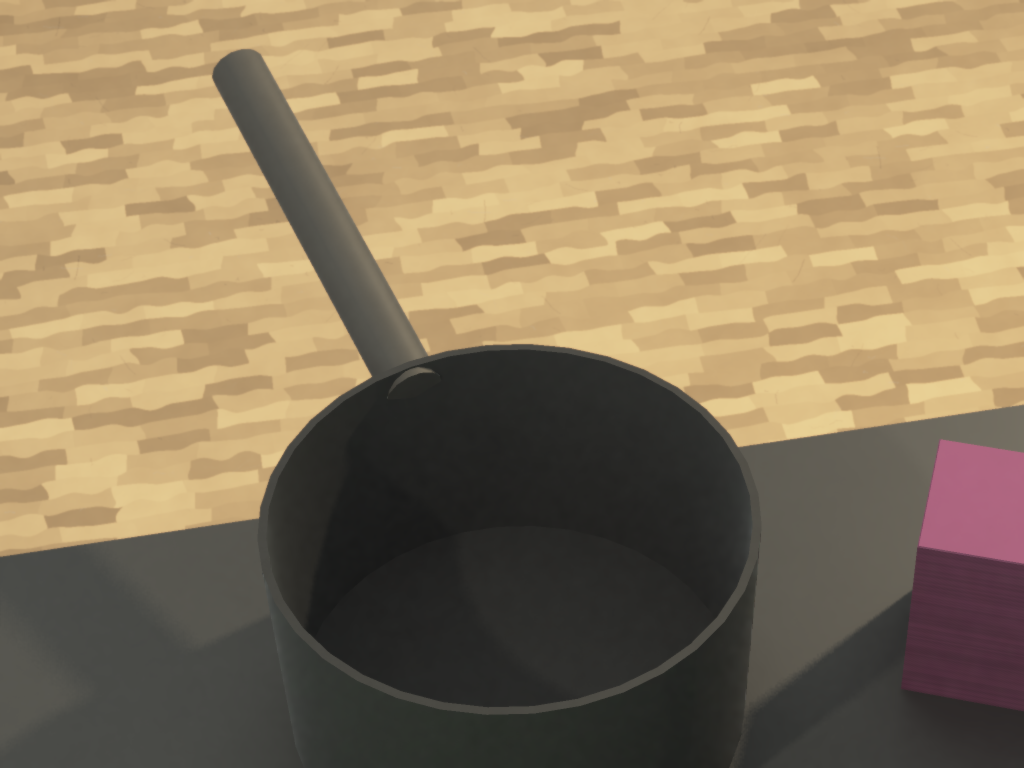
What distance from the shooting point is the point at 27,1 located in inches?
104.23

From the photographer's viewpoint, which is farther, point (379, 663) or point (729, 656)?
point (379, 663)

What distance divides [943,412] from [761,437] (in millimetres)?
158

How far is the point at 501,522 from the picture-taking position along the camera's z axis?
0.987 meters

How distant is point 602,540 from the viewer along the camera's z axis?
98.2cm

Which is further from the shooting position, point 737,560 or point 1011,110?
point 1011,110

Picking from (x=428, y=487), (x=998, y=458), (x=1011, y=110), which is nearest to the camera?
(x=998, y=458)

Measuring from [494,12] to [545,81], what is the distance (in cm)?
12.7

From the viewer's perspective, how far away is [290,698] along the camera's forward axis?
88.7 centimetres

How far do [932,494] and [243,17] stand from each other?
1.819 meters

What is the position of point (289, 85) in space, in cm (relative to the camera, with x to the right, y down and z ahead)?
(-21.9, -29.4, 253.2)

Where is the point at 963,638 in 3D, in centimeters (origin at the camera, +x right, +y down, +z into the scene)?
(15.8, 8.9, 90.3)

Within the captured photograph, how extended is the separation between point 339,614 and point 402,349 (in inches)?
4.19

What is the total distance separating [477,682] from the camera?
3.064ft

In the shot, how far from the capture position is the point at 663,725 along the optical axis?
0.838 meters

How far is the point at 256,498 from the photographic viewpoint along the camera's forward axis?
2131 mm

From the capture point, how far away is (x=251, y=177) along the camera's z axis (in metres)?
2.431

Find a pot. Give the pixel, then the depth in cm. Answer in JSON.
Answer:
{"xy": [493, 534], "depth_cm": 98.6}
